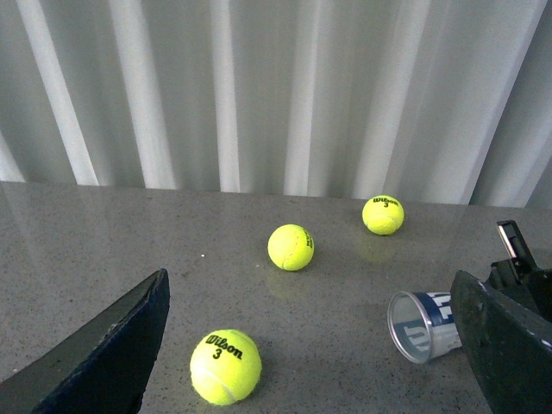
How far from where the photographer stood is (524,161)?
65.2cm

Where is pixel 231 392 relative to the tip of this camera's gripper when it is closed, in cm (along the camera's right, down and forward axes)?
(-4.9, 14.2, 20.9)

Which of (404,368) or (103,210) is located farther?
(103,210)

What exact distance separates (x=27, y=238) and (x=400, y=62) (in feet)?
2.201

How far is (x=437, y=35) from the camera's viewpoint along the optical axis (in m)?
0.555

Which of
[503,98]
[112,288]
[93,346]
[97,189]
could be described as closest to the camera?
[93,346]

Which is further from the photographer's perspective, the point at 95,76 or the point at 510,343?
the point at 95,76

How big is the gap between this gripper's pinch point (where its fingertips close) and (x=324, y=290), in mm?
394

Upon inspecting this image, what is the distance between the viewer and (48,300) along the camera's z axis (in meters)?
0.435

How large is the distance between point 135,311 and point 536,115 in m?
0.750

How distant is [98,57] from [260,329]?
529mm

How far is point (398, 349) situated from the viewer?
1.315ft

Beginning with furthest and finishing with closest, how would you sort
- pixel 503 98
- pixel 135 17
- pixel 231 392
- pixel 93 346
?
pixel 503 98 > pixel 135 17 > pixel 231 392 > pixel 93 346

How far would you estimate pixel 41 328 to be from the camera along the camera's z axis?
399 mm

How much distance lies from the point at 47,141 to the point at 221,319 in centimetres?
54.6

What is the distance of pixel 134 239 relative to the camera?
555 mm

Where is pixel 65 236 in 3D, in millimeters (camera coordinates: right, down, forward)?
(-340, 40, 553)

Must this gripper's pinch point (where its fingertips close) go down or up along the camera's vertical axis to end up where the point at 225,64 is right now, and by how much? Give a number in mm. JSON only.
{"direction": "up", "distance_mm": 265}

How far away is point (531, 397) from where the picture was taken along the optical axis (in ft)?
0.238

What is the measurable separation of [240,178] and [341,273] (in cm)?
29.1

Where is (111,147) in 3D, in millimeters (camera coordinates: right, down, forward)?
(-328, -129, 686)

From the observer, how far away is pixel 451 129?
0.639m

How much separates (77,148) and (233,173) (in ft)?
0.989

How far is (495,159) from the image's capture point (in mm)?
676

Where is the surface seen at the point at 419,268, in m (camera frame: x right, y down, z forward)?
(0.224, 0.088, 0.533)

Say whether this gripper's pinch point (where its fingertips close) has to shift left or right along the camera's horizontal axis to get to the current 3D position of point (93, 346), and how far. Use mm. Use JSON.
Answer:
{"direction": "left", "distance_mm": 45}

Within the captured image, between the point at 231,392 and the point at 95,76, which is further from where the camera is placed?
the point at 95,76
